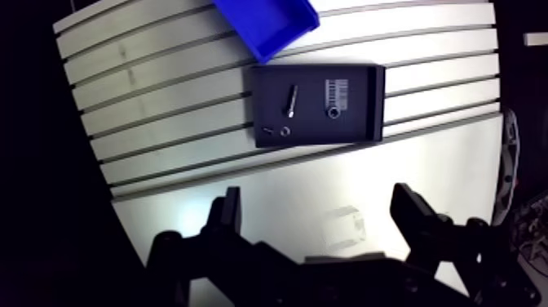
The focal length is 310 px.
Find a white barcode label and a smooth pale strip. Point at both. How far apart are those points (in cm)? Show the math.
White barcode label: at (335, 84), depth ≈ 47.8 cm
Smooth pale strip: at (183, 95), depth ≈ 48.8 cm
Offset in the image plane ≈ 24.3 cm
Depth offset = 48.8 - 47.8 = 1.0 cm
Total distance = √(offset in the image plane² + depth offset²) = √(24.3² + 1.0²) = 24.3 cm
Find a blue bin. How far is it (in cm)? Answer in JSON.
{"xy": [271, 23], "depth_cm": 44.7}
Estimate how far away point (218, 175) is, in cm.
54.3
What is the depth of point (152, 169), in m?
0.535
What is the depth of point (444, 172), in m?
0.535
